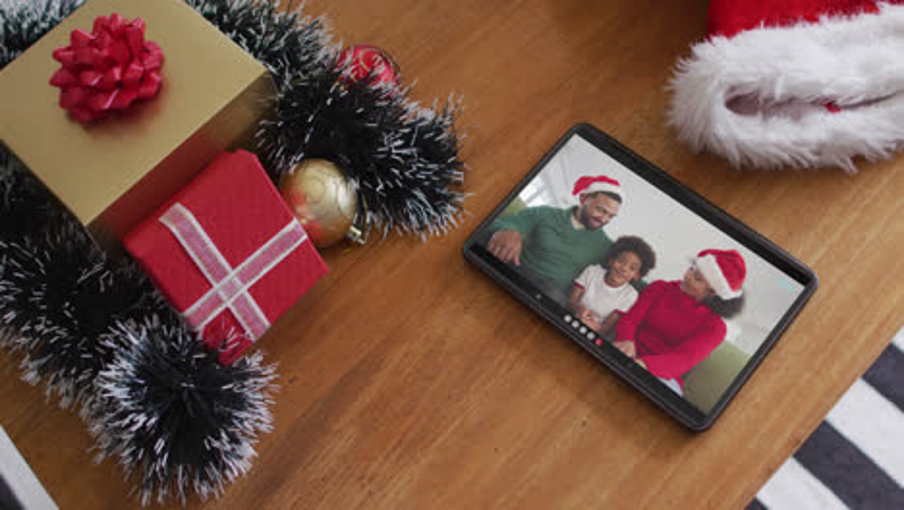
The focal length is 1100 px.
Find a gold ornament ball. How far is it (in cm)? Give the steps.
Pixel: (321, 199)
Opposite edges: (300, 163), (340, 240)
Apparent span = √((340 - 300)² + (240 - 163)²) = 87 px
Actual span ≈ 6.8 cm
Depth = focal length × actual span / apparent span = 1100 × 6.8 / 87 = 86.0 cm
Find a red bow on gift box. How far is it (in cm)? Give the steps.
Pixel: (107, 68)
Opposite edges: (60, 101), (151, 41)
Apparent span = √((151 - 60)² + (101 - 41)²) = 109 px
Actual span ≈ 7.8 cm
Depth = focal length × actual span / apparent span = 1100 × 7.8 / 109 = 78.7 cm
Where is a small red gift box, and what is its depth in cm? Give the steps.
Pixel: (228, 254)
Opposite edges: (203, 170), (254, 340)
Apparent span = √((254 - 203)² + (340 - 170)²) = 177 px
Actual span ≈ 13.2 cm
Depth = focal length × actual span / apparent span = 1100 × 13.2 / 177 = 82.0 cm
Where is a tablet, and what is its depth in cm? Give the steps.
Pixel: (642, 275)
Opposite edges: (510, 194), (765, 352)
Apparent span = √((765 - 510)² + (352 - 194)²) = 300 px
Actual span ≈ 23.8 cm
Depth = focal length × actual span / apparent span = 1100 × 23.8 / 300 = 87.3 cm
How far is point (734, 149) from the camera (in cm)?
89.1
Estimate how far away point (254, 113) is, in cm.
84.7
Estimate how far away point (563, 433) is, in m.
0.85
